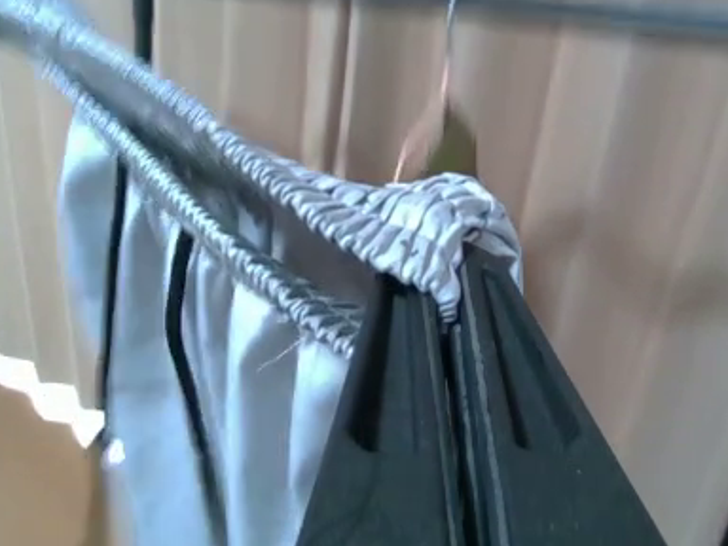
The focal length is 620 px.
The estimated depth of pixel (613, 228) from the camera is 25 inches.
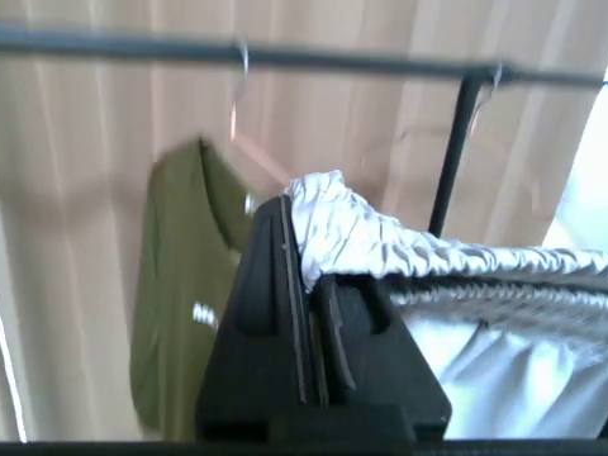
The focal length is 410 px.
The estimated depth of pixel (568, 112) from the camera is 39 inches.
